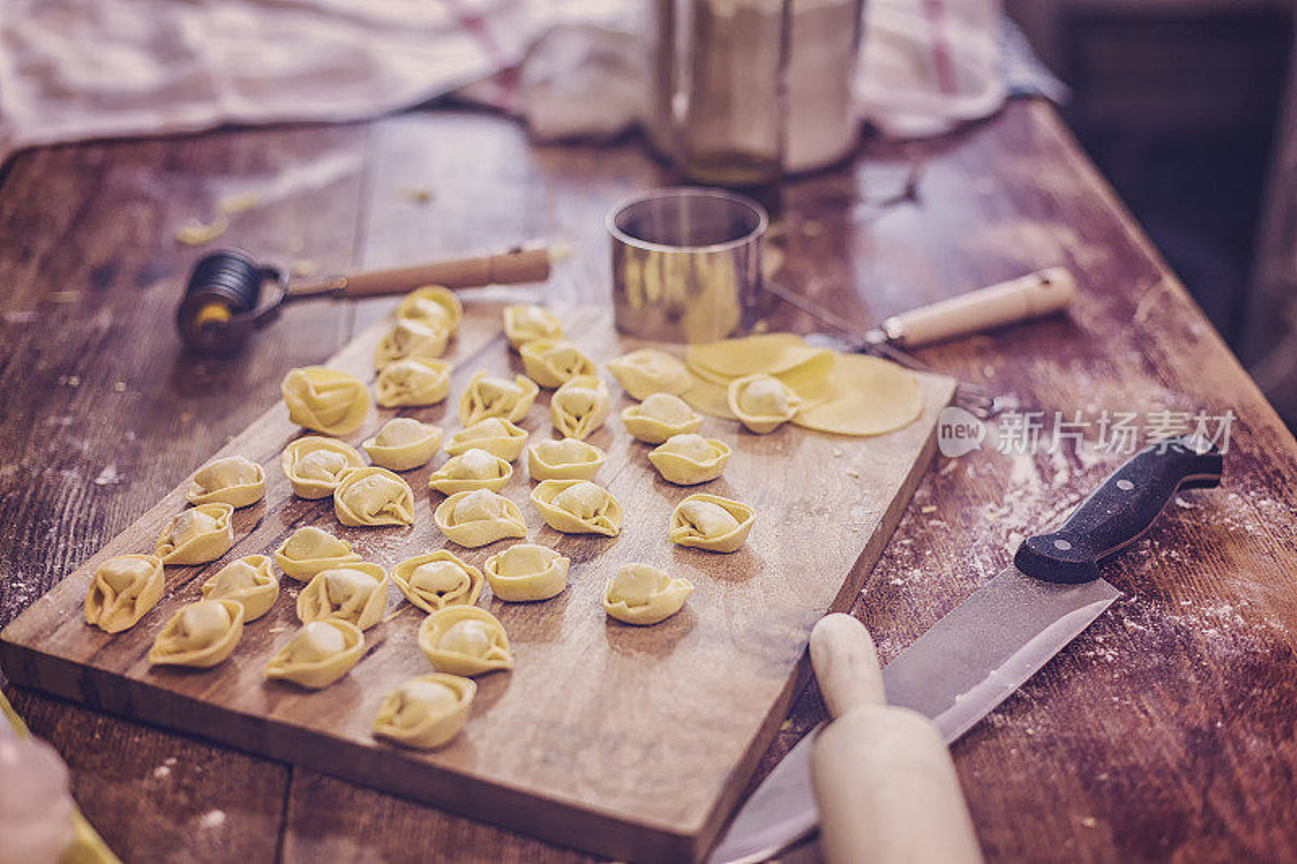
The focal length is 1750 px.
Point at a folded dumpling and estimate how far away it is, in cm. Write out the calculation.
Location: (425, 710)
Edge pixels: (375, 733), (475, 689)
Size in pixels = √((475 − 375)² + (733 − 689)²) = 109 px
Real size ≈ 4.2 cm
Distance = focal length × real size ÷ size in pixels = 1750 × 4.2 ÷ 109 = 67.4 cm
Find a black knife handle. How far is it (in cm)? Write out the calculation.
Location: (1119, 509)
Edge pixels: (1027, 574), (1213, 444)
Size in pixels = √((1213 − 1027)² + (574 − 444)²) = 227 px
Real size ≈ 10.1 cm
Distance = focal length × real size ÷ size in pixels = 1750 × 10.1 ÷ 227 = 77.9 cm
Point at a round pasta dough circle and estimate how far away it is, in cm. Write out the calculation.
Location: (864, 399)
Edge pixels: (793, 419), (918, 386)
Size in pixels = √((918 − 793)² + (419 − 386)²) = 129 px
Real size ≈ 6.3 cm
Distance = focal length × real size ÷ size in pixels = 1750 × 6.3 ÷ 129 = 85.5 cm
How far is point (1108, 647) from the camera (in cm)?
73.5
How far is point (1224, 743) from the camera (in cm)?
69.4
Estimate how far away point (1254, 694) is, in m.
0.714
